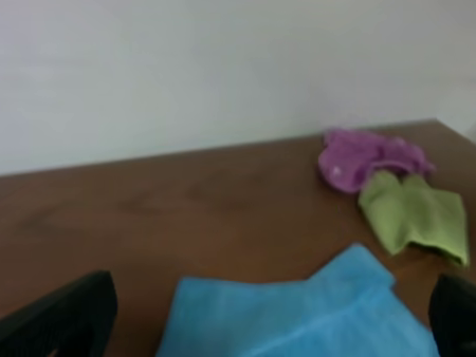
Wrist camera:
For alignment with the cloth at 332,315, the direction of travel is right.
Measured along the approach axis, the fingertips are short of the cloth at 332,315 by 21.0 cm.
In the end effector frame, the vertical misalignment between the approach axis and the cloth at 332,315 is 25.6 cm down.
